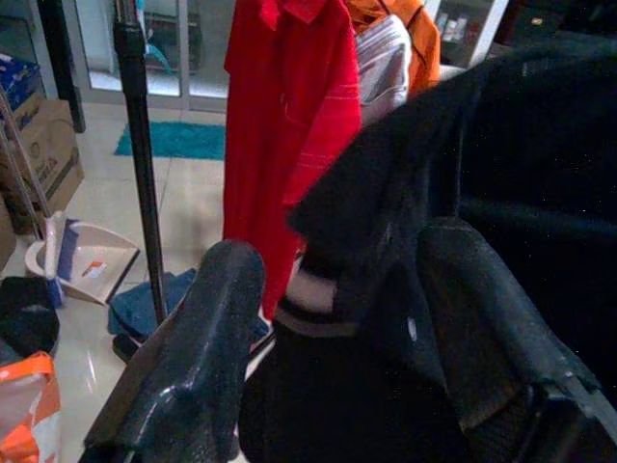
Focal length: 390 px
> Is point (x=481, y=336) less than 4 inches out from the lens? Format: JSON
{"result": true}
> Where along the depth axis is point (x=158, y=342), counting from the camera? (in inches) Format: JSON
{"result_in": 2.6}
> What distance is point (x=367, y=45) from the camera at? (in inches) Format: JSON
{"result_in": 24.5}
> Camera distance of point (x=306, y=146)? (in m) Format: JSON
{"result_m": 0.527}
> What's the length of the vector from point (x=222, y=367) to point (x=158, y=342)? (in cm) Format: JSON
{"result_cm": 1.2}
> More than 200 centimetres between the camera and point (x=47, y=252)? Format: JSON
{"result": false}
